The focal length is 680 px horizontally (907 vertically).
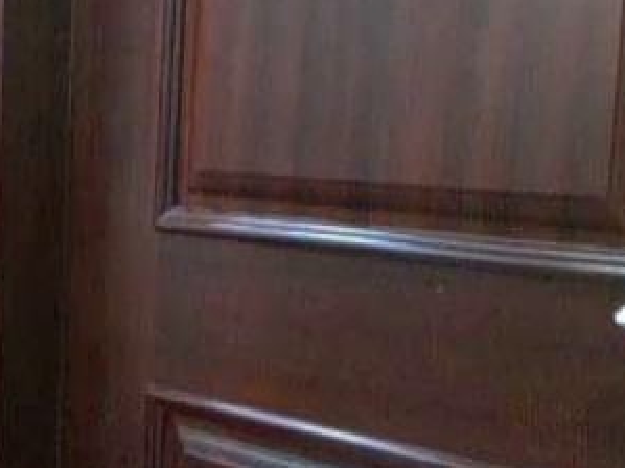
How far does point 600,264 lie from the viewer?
531mm

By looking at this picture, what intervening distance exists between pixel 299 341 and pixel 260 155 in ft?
0.434

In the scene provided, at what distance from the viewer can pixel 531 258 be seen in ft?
1.795

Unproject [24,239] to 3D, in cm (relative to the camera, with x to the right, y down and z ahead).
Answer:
(-28.6, 0.3, 64.7)

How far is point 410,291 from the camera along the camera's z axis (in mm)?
579

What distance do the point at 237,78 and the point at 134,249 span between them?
16.6 centimetres

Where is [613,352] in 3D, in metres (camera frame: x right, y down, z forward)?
(0.218, 0.065, 0.527)

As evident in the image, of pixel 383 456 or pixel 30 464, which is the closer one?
pixel 383 456

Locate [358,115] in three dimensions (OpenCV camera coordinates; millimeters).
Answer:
(37, -76, 595)

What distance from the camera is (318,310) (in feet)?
1.990

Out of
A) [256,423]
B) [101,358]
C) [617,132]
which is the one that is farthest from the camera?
[101,358]

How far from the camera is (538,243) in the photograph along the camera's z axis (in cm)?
54.6

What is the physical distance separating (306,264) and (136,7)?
0.262m

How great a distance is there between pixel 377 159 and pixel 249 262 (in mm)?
136

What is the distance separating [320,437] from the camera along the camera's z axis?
1.986 feet

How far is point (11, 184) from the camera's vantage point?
24.79 inches

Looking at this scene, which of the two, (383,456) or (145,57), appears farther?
(145,57)

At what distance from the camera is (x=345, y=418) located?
59.8 centimetres

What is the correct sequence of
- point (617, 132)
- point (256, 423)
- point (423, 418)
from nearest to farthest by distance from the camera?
point (617, 132) → point (423, 418) → point (256, 423)

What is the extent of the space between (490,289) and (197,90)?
29.8 centimetres

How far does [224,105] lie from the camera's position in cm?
63.9

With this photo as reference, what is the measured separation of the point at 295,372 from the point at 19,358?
281mm

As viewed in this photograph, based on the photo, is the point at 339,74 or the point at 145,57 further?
the point at 145,57
